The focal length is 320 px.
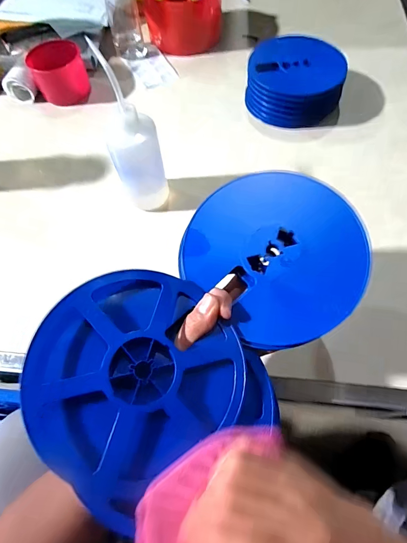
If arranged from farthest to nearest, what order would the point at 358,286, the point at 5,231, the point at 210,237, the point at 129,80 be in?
the point at 129,80
the point at 5,231
the point at 210,237
the point at 358,286

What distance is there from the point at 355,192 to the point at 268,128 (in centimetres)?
20.4

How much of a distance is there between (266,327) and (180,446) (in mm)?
122

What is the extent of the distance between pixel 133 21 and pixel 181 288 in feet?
2.355

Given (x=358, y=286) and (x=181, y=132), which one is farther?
(x=181, y=132)

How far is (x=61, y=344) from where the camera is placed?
0.257 m

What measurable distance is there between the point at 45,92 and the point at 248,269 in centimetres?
62.5

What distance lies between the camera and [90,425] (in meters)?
0.239

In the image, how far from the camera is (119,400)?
0.805 ft

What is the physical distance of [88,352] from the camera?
263 millimetres

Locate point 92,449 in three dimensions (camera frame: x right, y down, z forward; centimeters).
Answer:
(-8.1, 13.0, 23.3)

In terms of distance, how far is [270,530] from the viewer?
173 mm

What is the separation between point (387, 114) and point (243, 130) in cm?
27.7

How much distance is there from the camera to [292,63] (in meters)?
0.587

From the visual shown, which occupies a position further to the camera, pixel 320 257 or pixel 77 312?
pixel 320 257

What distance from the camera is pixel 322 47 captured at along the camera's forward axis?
581 millimetres

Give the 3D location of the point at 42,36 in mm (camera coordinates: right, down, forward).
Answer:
(-365, -533, 727)

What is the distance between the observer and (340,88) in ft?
1.937

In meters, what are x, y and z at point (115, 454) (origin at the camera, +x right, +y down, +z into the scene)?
(-0.065, 0.135, 0.236)

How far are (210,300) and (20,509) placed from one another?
0.832ft

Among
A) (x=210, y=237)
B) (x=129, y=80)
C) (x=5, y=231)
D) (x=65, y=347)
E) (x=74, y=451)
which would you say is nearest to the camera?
(x=74, y=451)

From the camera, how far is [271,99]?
59.6cm
